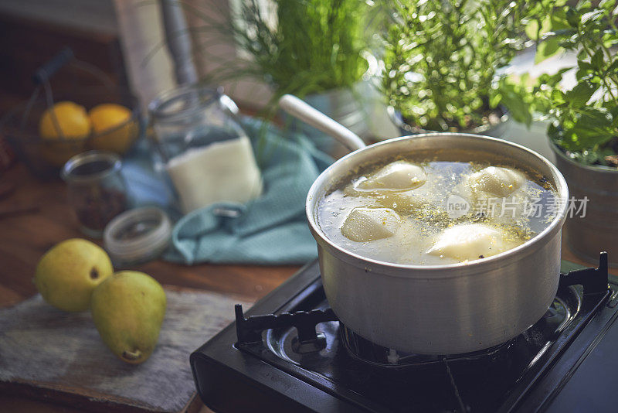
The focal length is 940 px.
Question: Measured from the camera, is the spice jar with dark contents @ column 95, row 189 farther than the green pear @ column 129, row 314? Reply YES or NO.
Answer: YES

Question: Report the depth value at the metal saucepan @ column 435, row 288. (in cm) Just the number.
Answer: 64.4

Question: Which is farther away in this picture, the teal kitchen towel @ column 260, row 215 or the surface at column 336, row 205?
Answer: teal kitchen towel @ column 260, row 215

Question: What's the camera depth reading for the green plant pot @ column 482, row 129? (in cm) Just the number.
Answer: 90.3

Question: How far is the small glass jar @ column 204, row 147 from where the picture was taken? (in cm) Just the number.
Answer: 103.0

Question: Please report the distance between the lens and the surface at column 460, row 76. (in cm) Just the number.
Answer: 89.4

